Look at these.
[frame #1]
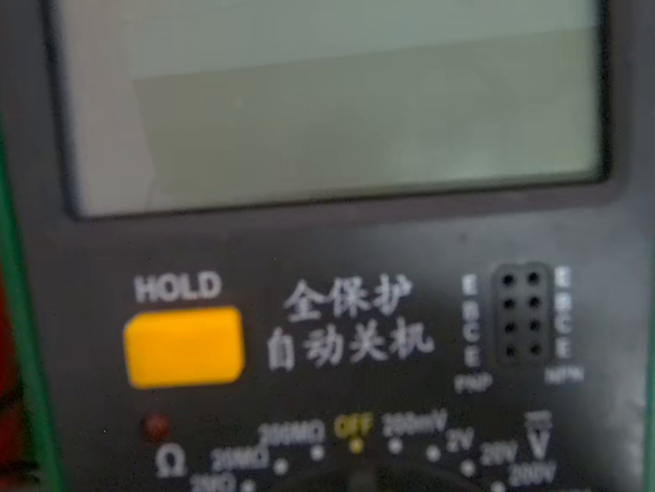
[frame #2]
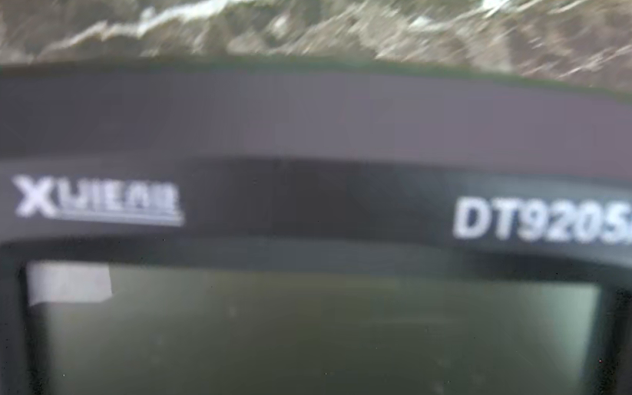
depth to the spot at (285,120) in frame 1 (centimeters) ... 6.2
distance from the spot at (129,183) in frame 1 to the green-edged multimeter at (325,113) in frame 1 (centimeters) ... 2.2
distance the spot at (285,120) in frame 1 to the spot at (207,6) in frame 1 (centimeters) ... 1.4
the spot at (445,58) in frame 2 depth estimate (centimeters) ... 21.5
